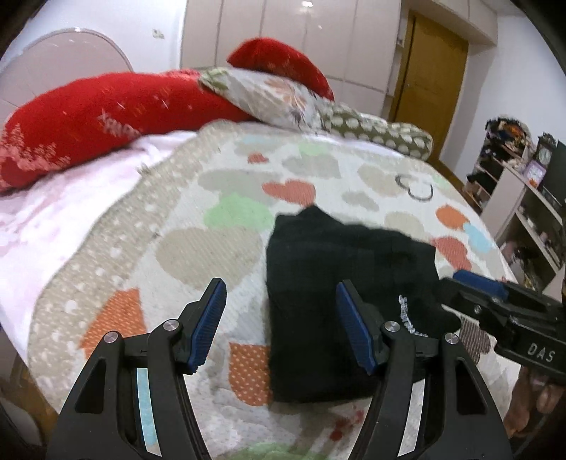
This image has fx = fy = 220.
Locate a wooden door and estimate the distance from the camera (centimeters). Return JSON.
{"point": [428, 74], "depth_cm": 173.4}
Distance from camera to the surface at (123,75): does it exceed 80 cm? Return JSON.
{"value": false}
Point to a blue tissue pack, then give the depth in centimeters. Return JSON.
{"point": null, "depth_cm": null}
